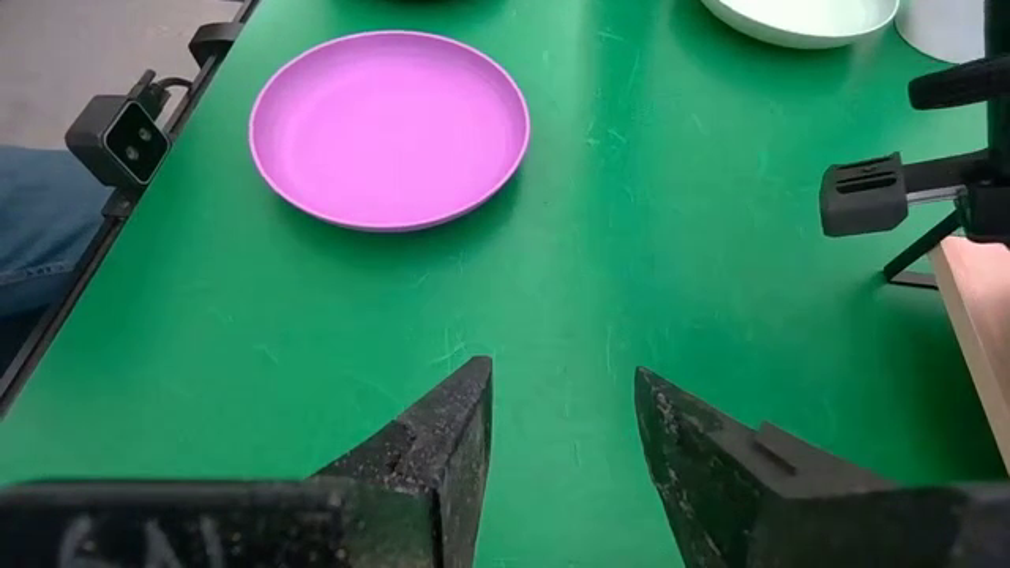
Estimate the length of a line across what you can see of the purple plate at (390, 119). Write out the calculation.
Actual size: about 18.7 cm
Opposite edges: (250, 131), (529, 131)
Size in pixels = 529 - 250 = 279 px
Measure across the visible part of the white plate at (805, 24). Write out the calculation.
Actual size: about 13.8 cm
Opposite edges: (728, 24), (886, 24)
Size in pixels = 886 - 728 = 158 px
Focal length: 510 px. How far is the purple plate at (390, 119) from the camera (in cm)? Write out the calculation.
Depth = focal length * actual size / size in pixels = 510 * 18.7 / 279 = 34.2 cm
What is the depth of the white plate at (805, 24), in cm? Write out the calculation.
Depth = focal length * actual size / size in pixels = 510 * 13.8 / 158 = 44.5 cm
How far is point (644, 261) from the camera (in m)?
0.338
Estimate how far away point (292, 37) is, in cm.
42.9
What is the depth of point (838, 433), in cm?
28.8
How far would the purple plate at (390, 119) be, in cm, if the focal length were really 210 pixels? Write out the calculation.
Depth = focal length * actual size / size in pixels = 210 * 18.7 / 279 = 14.1 cm
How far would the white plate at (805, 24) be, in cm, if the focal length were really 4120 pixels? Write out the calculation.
Depth = focal length * actual size / size in pixels = 4120 * 13.8 / 158 = 359.8 cm
